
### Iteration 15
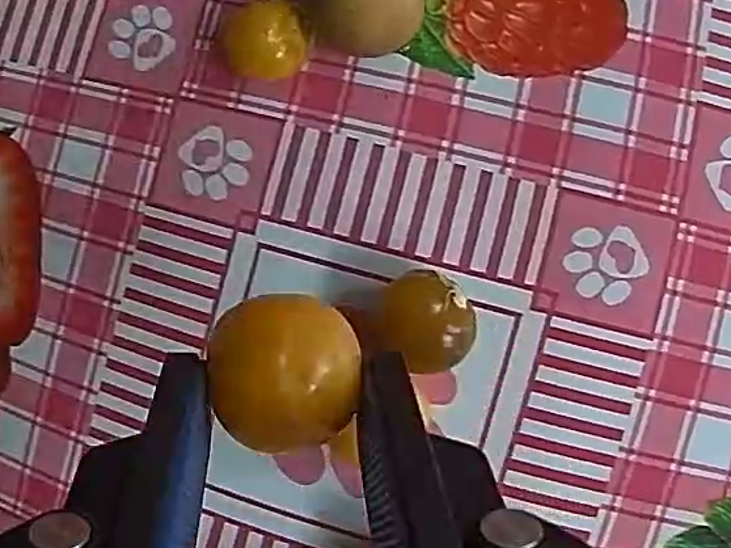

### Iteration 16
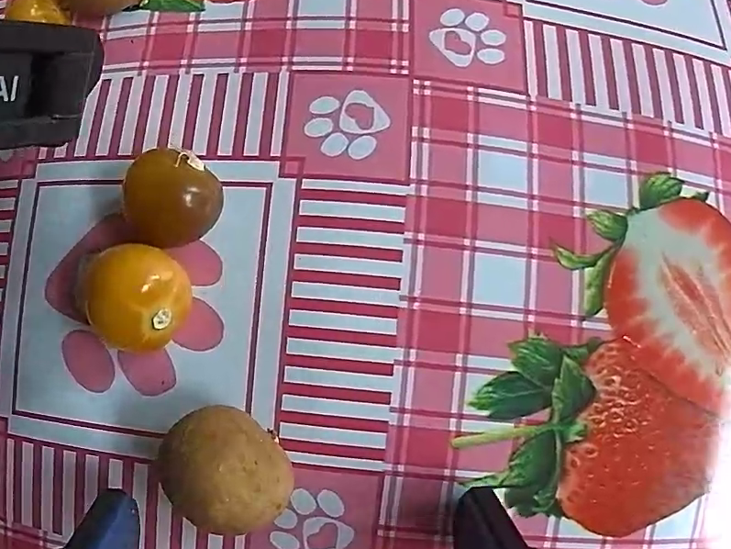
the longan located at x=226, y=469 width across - 3 cm
